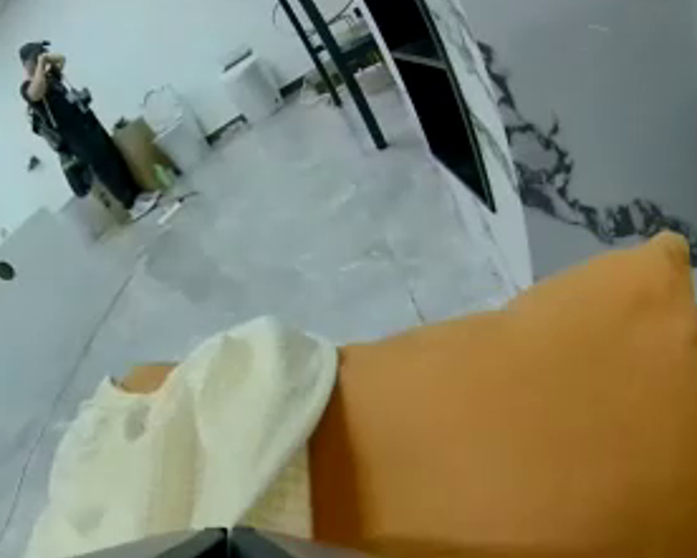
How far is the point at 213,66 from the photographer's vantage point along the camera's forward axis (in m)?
3.26

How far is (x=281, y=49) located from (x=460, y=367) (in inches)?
153.06

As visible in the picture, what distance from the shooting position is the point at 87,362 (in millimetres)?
1189

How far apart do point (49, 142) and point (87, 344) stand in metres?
2.06

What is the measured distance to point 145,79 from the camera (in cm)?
314.7

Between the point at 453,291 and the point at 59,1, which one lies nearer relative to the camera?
the point at 453,291

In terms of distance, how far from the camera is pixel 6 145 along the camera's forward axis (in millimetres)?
3015

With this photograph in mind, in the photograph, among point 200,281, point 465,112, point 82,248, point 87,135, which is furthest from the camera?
point 87,135

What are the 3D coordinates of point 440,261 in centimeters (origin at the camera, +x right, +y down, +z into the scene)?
(19.0, -3.8, 81.8)

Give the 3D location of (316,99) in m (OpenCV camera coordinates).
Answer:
(-0.180, -1.308, 2.726)

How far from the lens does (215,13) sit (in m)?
3.02

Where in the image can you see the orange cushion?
(554, 433)

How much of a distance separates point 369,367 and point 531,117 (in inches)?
13.91

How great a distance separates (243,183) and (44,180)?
320.7 centimetres

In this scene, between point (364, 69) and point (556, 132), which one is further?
point (364, 69)

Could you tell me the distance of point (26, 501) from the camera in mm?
696

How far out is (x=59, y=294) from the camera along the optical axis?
1.58 metres

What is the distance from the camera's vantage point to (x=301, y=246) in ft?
3.66
